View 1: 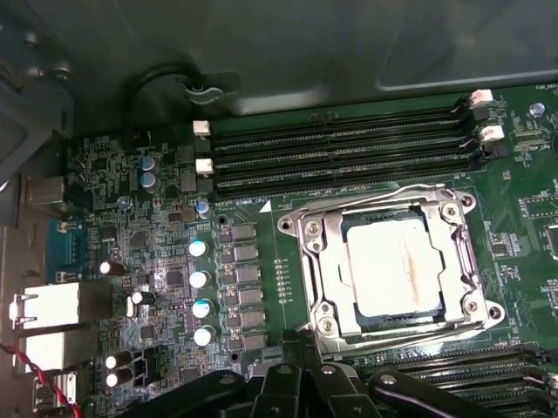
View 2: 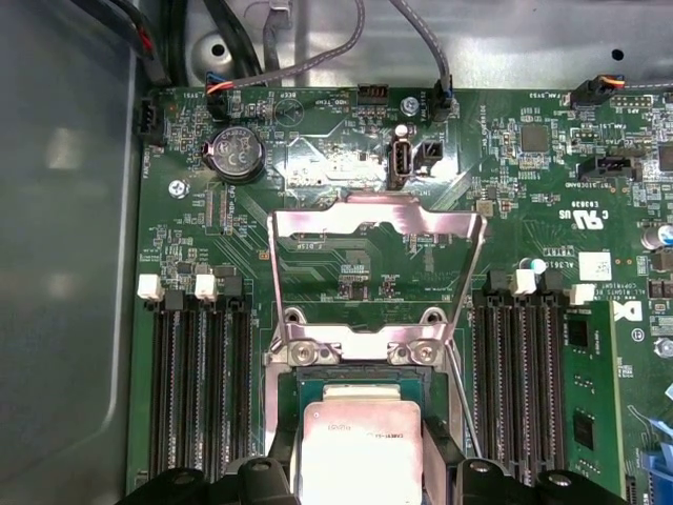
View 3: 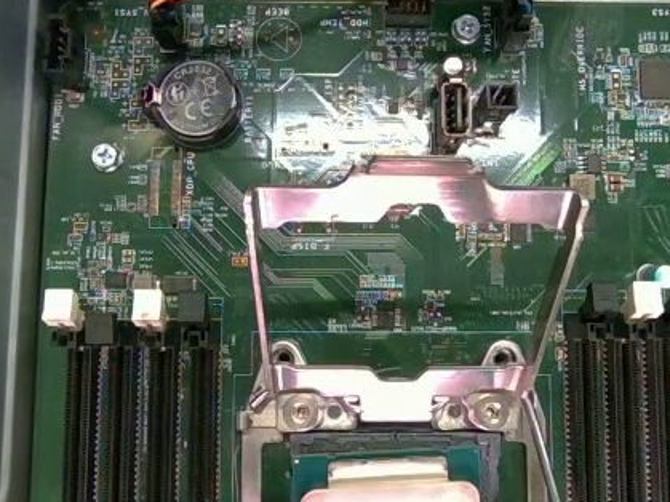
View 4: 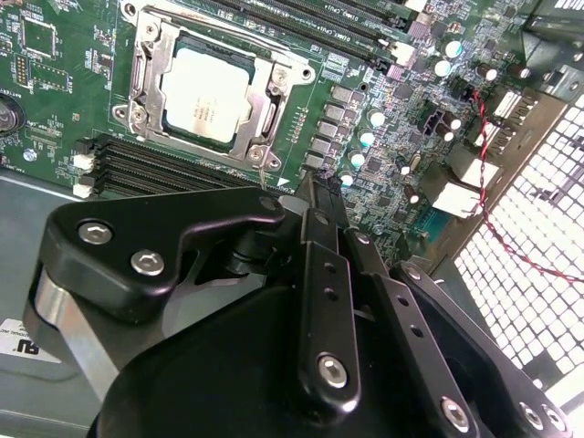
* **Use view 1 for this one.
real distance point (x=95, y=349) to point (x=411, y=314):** 14.9 centimeters
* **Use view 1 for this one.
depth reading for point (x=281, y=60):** 15.5 centimeters
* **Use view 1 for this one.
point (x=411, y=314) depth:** 15.9 centimeters
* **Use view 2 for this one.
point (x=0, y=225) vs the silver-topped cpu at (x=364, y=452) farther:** The silver-topped cpu at (x=364, y=452)
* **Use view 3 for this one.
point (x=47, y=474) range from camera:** 15.5 centimeters
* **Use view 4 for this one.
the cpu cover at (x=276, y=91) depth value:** 19.7 centimeters
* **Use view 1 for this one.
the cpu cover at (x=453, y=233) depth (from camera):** 16.9 centimeters
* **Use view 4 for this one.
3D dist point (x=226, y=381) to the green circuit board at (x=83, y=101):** 20.3 centimeters
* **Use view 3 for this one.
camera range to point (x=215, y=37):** 17.2 centimeters
